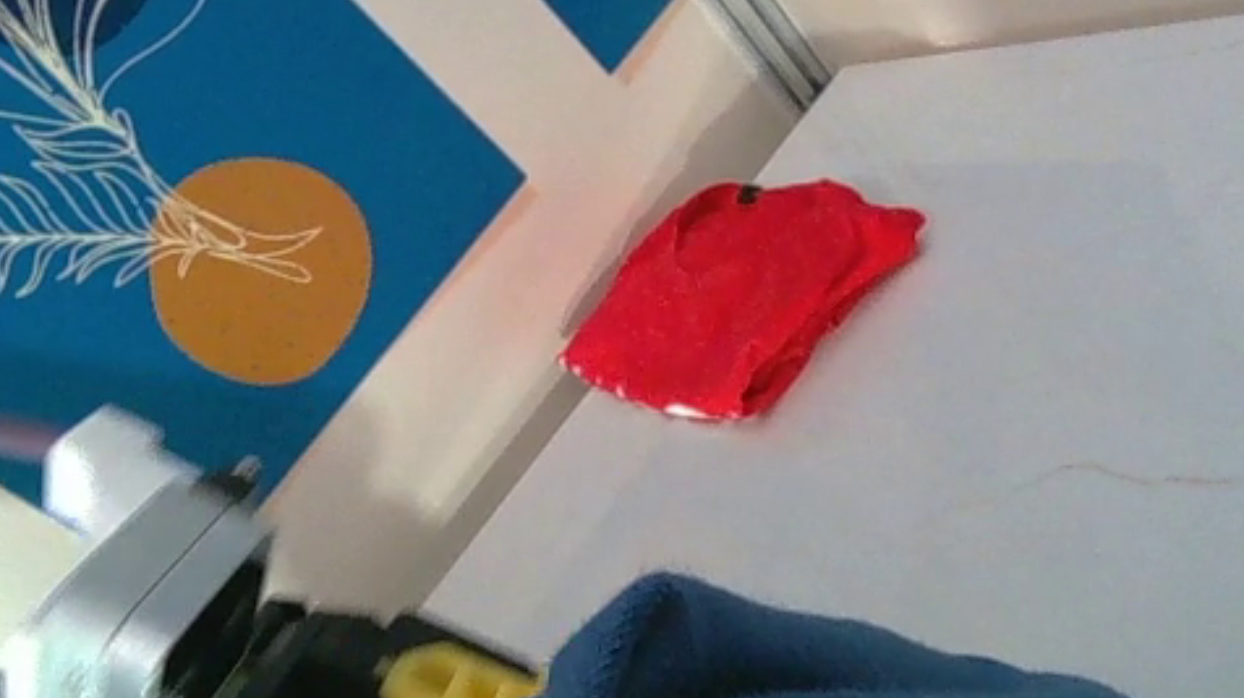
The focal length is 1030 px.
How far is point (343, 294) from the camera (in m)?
0.761
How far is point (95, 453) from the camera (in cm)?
20.4
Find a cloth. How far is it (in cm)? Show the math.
Position in the image: (717, 309)
Endpoints: (635, 400), (840, 184)
Size in the image = sqrt((840 - 635)**2 + (400 - 184)**2) = 298 px
Real size ~ 19.7 cm
Distance = focal length * real size / size in the image = 1030 * 19.7 / 298 = 68.1 cm
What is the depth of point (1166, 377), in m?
0.450
